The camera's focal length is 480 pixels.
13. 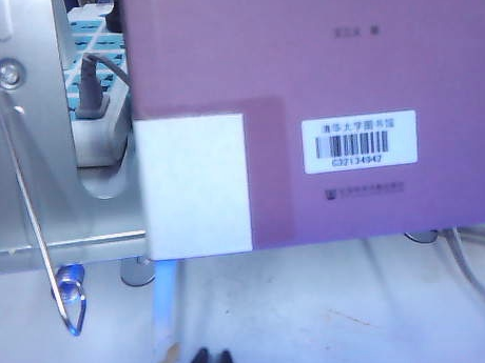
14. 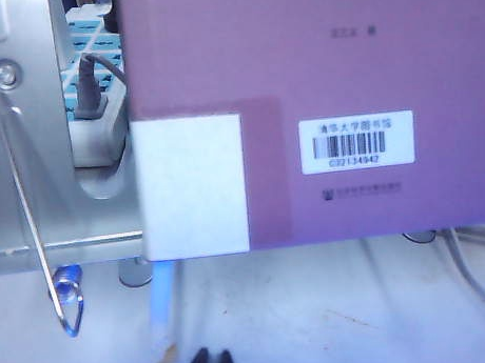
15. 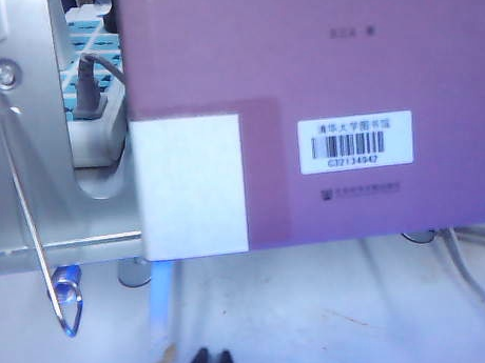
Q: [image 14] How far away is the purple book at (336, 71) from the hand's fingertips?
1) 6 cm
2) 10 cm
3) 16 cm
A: 2
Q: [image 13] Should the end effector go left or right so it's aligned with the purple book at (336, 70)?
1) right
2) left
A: 1
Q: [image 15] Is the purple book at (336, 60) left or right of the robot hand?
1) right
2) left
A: 1
